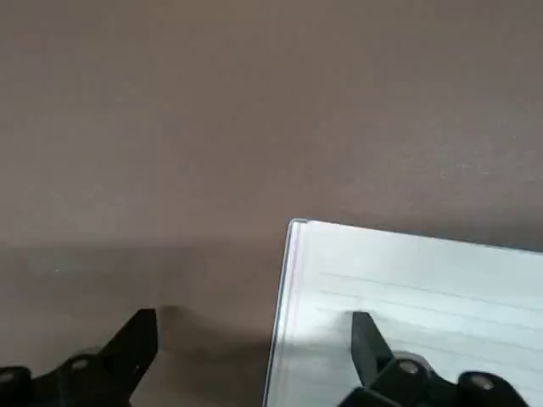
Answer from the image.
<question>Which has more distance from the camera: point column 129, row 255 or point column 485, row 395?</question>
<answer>Point column 129, row 255</answer>
